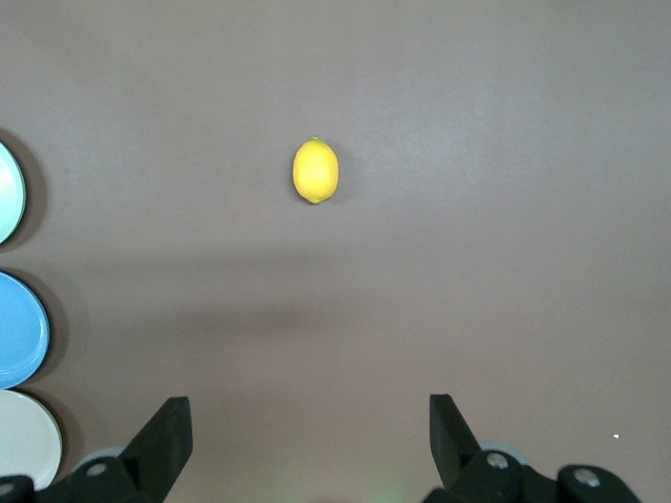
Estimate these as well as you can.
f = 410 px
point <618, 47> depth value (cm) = 56.6
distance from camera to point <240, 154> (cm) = 60.2
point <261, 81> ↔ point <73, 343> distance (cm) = 51.2
